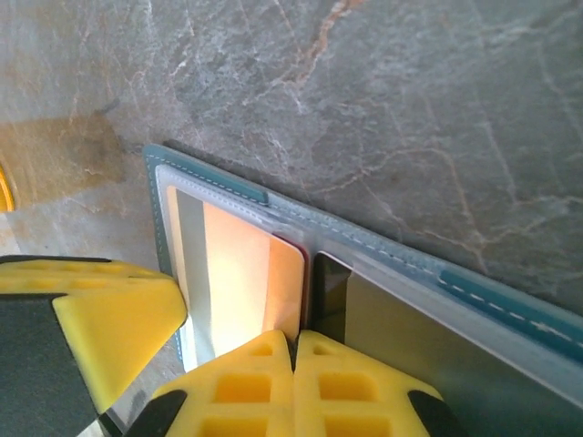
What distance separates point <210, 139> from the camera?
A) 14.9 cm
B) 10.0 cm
B

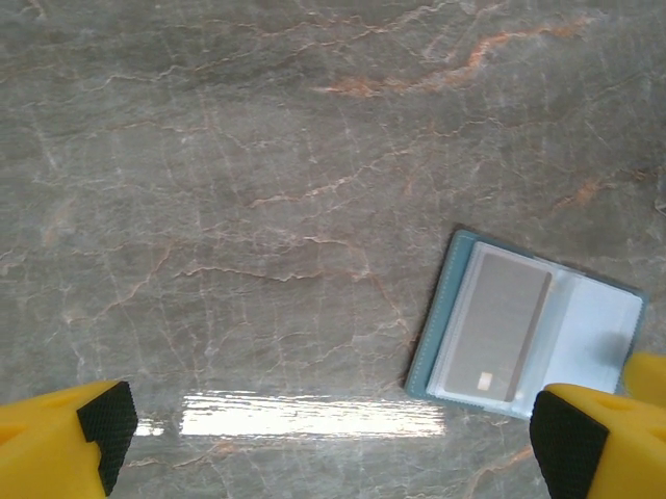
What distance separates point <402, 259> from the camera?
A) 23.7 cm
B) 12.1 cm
A

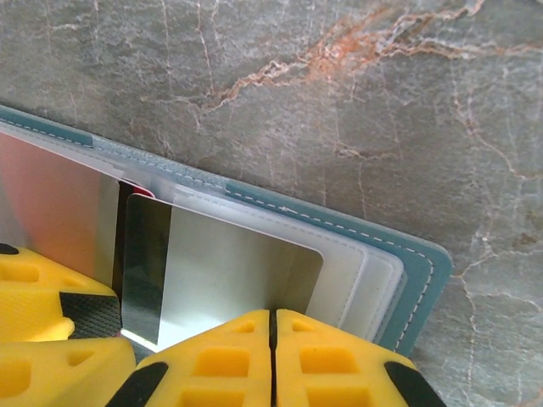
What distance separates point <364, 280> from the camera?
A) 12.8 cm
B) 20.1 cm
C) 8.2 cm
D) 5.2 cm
C

